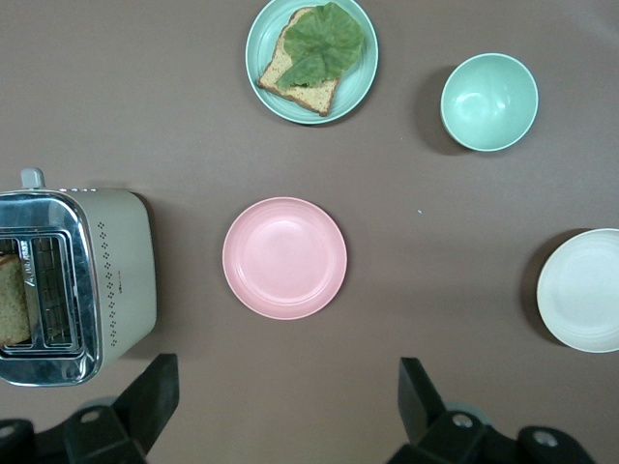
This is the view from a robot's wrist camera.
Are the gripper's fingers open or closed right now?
Open, with the fingers wide apart.
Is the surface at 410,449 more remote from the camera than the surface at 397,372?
No
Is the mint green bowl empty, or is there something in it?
The mint green bowl is empty.
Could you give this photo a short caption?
A toaster, some pastel dishes and a slice of bread topped with a green leaf sit on a grey-brown surface.
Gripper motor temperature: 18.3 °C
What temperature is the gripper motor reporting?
18.3 °C
